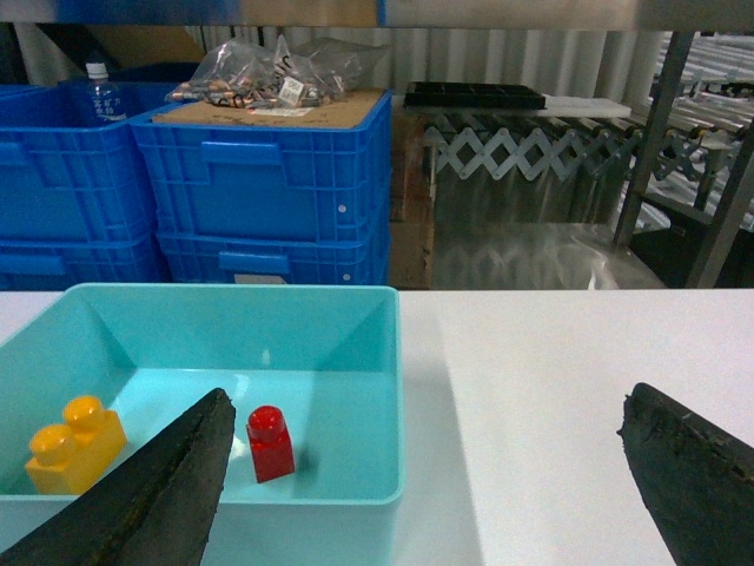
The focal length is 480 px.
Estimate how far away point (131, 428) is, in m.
0.42
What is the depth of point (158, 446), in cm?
7.9
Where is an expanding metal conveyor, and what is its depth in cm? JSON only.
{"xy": [531, 149], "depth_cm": 150.8}
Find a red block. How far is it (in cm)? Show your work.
Position in the image: (270, 443)
Edge pixels: (250, 446), (290, 439)
Apparent span = sqrt((290 - 250)^2 + (446 - 439)^2) = 41 px
Actual span: about 3.1 cm
Depth = focal length * actual span / apparent span = 480 * 3.1 / 41 = 36.3 cm
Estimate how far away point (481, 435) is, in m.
0.43
